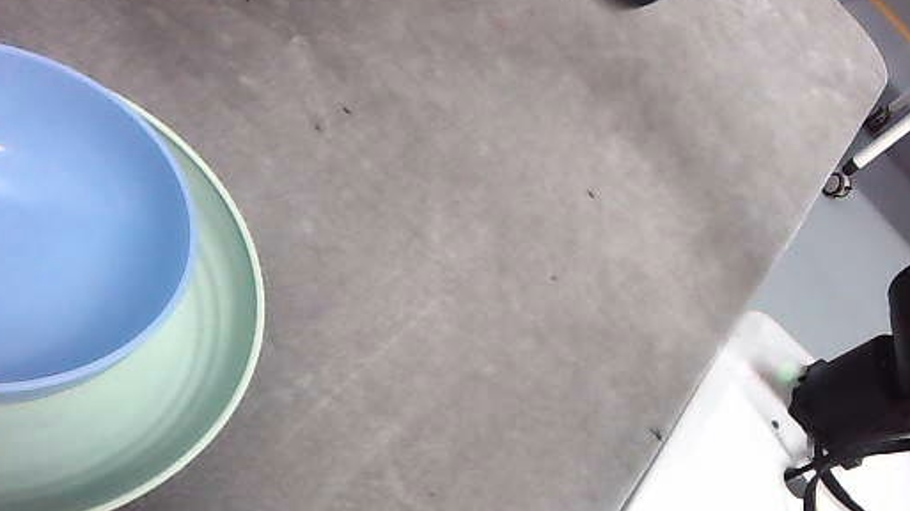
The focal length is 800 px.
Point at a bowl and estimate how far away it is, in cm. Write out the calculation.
Pixel: (31, 236)
Opposite edges: (29, 52), (29, 396)
Size in pixels = 396 − 52 = 344 px
Physical size ≈ 11.7 cm
Distance = focal length × physical size / size in pixels = 800 × 11.7 / 344 = 27.2 cm
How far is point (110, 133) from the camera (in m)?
0.290
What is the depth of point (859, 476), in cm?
51.7
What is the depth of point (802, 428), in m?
0.508
